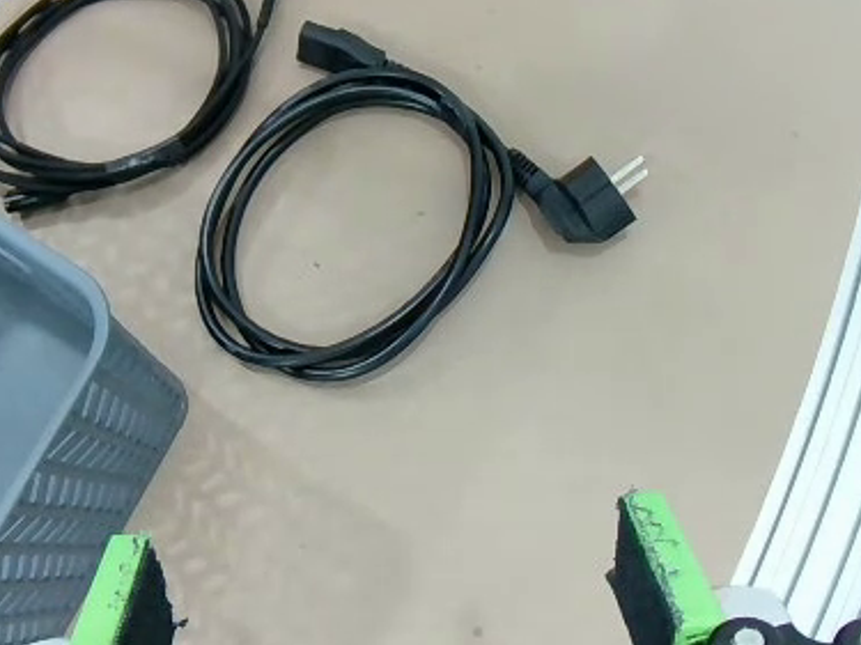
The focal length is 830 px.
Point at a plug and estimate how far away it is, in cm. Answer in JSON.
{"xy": [582, 205], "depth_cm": 37.0}
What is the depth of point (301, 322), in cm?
39.0
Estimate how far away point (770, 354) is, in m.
0.370
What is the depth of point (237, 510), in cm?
36.4
